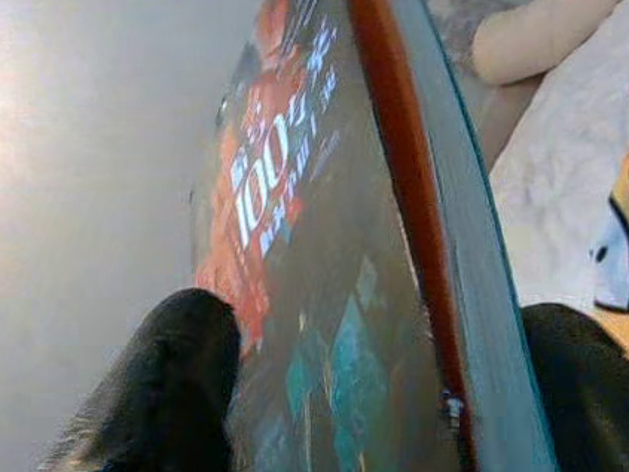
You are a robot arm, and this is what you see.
Depth ordering question: the spot at pixel (252, 219) in front of the cover at (317, 364) relative to the camera? Answer in JSON.
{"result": false}

Relative to the camera, is the spot at pixel (424, 228) nearer than the spot at pixel (585, 445)? Answer in JSON.
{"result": false}

Estimate the camera's range to the spot at pixel (628, 372). (in centimetres) Answer in JSON.
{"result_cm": 7.5}

Estimate how far from the lens the spot at pixel (318, 386) is. (in centimetres) Answer in JSON.
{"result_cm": 11.9}

I want to know how far the spot at pixel (473, 204) is from the camera. (in centimetres) Answer in JSON.
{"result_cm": 9.6}

Give me the range from the camera to the spot at pixel (272, 84). (in centimetres) Answer in JSON.
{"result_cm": 17.6}

Next, the distance between the spot at pixel (252, 219) and the spot at pixel (473, 204). (in centimetres) Answer in JSON.
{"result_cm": 9.6}

What's the distance between the cover at (317, 364) and the spot at pixel (424, 228) (centimetres)? Answer in JSON.
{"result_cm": 4.4}

